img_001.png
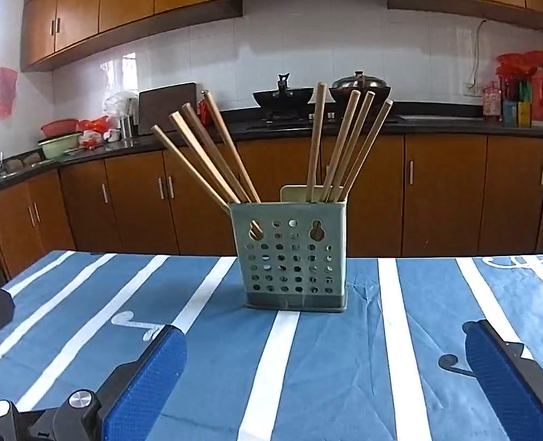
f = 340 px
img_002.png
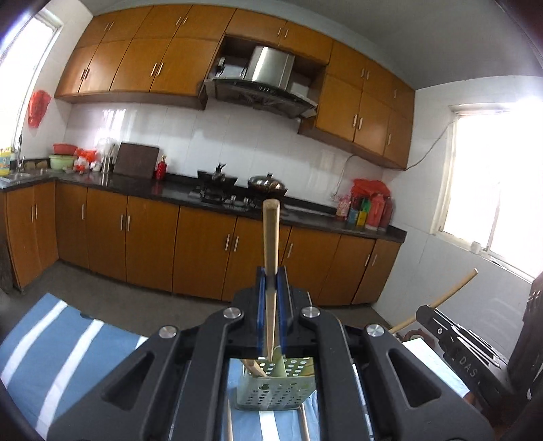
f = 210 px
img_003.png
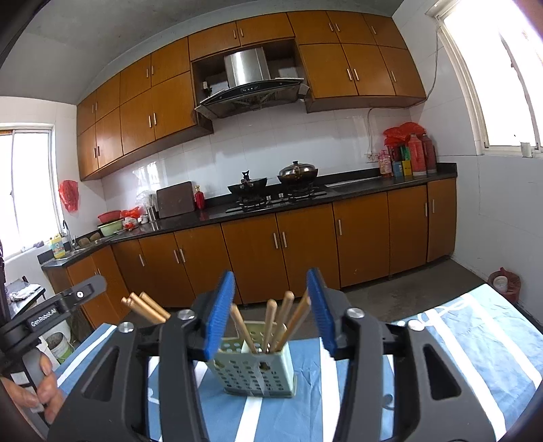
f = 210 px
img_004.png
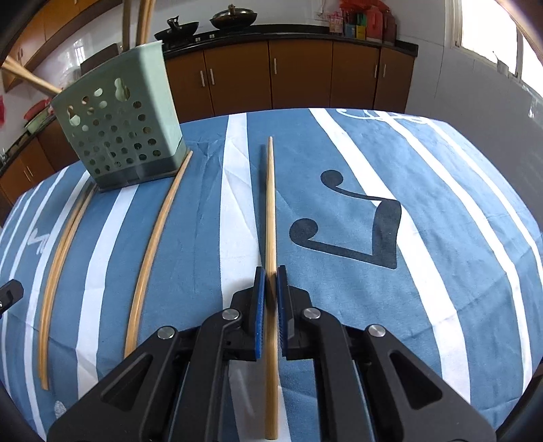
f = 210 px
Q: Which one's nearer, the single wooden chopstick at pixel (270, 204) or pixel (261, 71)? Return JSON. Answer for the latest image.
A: {"result": "single wooden chopstick at pixel (270, 204)"}
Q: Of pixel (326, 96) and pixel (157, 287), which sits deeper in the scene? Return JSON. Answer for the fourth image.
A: {"result": "pixel (326, 96)"}
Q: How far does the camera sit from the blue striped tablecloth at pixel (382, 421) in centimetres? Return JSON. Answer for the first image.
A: {"result_cm": 23}
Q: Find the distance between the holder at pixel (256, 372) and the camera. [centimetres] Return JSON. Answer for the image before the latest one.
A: {"result_cm": 25}
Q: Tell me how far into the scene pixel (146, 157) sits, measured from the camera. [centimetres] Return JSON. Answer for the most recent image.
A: {"result_cm": 18}
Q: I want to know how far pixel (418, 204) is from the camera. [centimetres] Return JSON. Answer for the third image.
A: {"result_cm": 127}
